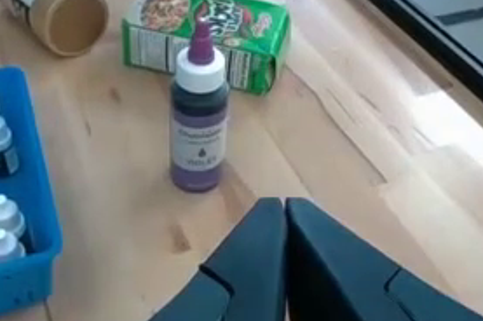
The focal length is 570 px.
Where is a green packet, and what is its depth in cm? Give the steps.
Location: (250, 21)
Opposite edges: (126, 17), (284, 52)
Size in pixels = √((284 − 126)² + (52 − 17)²) = 162 px
Physical size ≈ 12.6 cm
Distance from the camera = focal length × physical size / size in pixels = 570 × 12.6 / 162 = 44.3 cm
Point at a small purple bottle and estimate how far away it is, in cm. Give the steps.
Location: (199, 89)
Opposite edges: (173, 107), (227, 107)
Size in pixels = 227 − 173 = 54 px
Physical size ≈ 3.1 cm
Distance from the camera = focal length × physical size / size in pixels = 570 × 3.1 / 54 = 32.7 cm
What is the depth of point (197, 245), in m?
0.342
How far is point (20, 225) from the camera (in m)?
0.301
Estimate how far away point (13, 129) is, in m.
0.367
